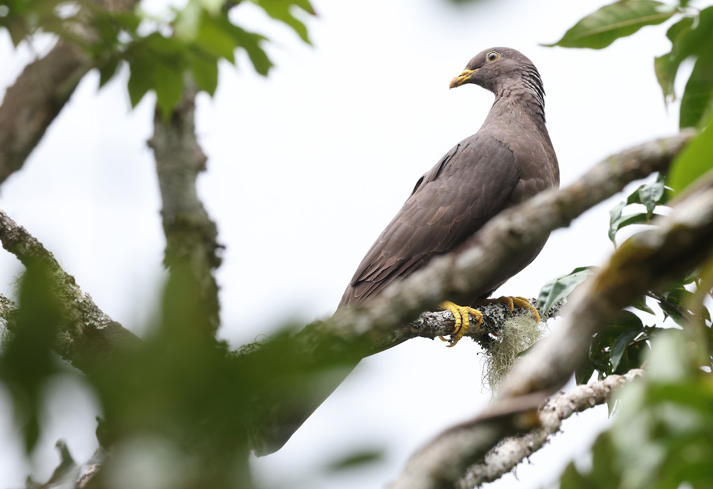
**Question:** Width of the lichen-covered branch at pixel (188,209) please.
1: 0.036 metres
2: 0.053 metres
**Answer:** 1

